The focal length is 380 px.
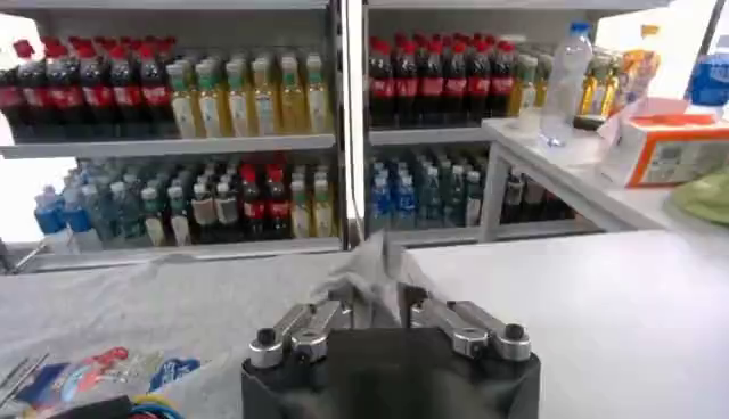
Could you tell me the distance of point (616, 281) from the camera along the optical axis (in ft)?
1.153

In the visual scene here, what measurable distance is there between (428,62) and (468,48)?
146mm

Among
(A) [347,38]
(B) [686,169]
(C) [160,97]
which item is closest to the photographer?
(B) [686,169]

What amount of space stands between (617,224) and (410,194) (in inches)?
26.54

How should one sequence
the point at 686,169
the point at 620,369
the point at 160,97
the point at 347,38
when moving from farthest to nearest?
the point at 160,97
the point at 347,38
the point at 686,169
the point at 620,369

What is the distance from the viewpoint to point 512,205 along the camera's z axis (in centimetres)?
124.8

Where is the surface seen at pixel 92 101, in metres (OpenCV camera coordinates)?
(-0.719, -0.298, 0.970)

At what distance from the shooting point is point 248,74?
1.035 metres

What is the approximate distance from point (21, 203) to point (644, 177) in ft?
7.581

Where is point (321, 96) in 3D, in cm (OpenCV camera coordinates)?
(-13.0, -33.0, 103.6)

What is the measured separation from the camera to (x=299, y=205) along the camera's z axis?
3.770 ft

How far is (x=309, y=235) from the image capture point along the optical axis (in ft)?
3.936

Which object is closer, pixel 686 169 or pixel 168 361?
pixel 168 361

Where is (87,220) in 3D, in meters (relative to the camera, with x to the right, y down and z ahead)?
(-0.831, 0.012, 1.099)

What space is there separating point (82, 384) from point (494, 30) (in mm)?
1468

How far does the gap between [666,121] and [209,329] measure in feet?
2.180

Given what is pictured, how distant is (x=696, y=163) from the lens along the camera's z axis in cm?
54.0

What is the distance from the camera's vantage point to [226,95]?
103.1 centimetres

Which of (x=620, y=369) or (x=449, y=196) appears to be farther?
(x=449, y=196)

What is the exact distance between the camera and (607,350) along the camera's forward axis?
0.277 meters

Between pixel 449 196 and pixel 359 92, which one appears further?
pixel 449 196

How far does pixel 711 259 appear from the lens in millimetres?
386

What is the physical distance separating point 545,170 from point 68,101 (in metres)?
1.152
